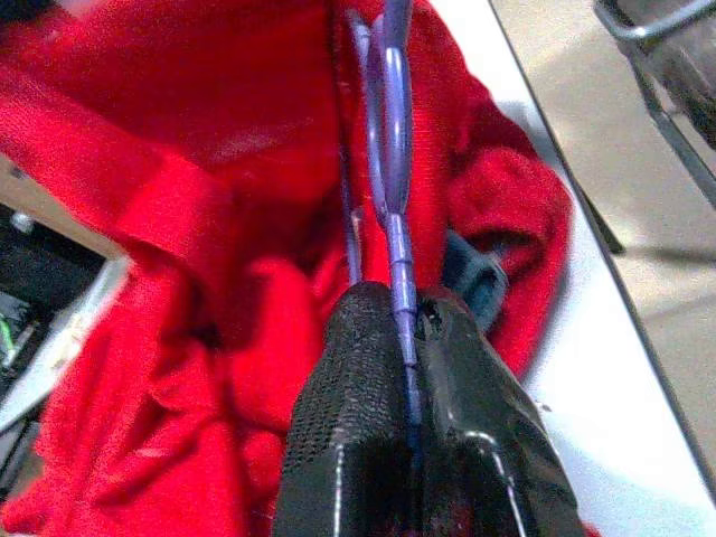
distance camera pixel (597, 251)
Measure in cm. Format: JSON
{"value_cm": 20.0}
distance camera pixel (124, 480)
Measure in cm. Format: JSON
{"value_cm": 15.4}
distance camera pixel (229, 457)
Measure in cm. Format: JSON
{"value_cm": 15.3}
distance camera pixel (384, 393)
Measure in cm. Format: JSON
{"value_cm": 6.2}
distance camera pixel (273, 228)
Measure in cm. Format: JSON
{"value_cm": 20.5}
distance camera pixel (154, 50)
Measure in cm. Format: JSON
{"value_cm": 14.7}
camera to pixel (129, 443) distance pls
Measure in cm. Format: JSON
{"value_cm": 16.0}
